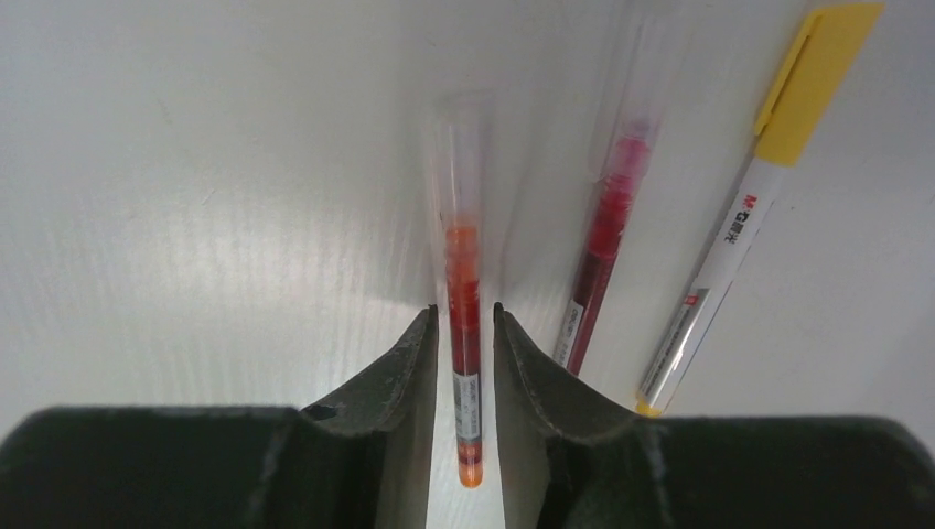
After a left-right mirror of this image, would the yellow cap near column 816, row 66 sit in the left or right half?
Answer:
left
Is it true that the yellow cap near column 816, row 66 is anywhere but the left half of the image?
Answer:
yes
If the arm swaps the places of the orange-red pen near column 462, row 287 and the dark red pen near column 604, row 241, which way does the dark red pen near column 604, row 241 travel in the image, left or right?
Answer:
left
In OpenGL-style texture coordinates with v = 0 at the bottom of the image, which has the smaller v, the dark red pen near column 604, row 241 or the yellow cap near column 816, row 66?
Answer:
the dark red pen
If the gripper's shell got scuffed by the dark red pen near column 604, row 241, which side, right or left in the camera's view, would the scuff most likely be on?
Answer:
right
